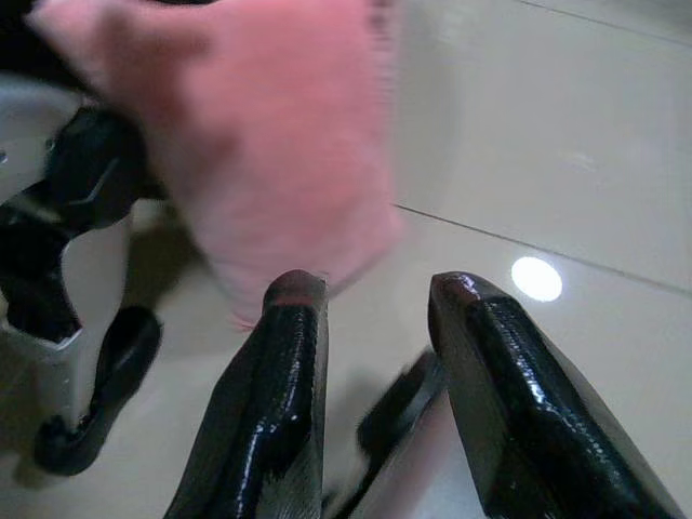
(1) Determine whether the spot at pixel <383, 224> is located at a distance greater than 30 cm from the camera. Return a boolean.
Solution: True
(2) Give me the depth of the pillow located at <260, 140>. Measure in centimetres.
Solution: Approximately 32.7 cm.
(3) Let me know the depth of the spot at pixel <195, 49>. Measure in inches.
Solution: Approximately 10.6 in.
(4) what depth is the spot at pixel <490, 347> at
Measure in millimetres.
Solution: Approximately 68 mm.
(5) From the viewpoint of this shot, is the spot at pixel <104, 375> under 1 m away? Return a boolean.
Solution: True
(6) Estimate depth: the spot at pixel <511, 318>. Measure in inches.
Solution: Approximately 2.8 in.
